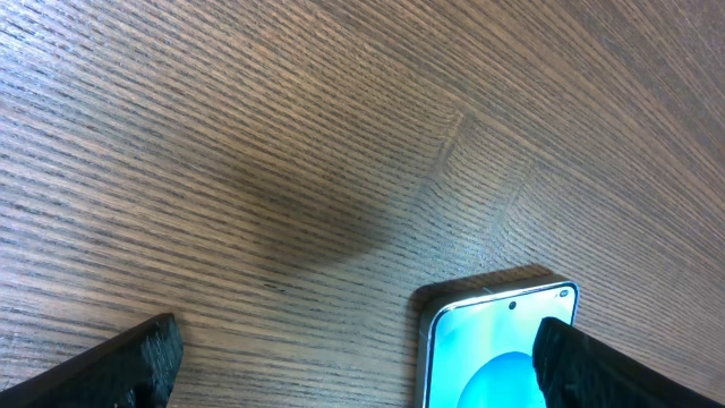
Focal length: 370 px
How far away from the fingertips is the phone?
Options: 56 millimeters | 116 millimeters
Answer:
56 millimeters
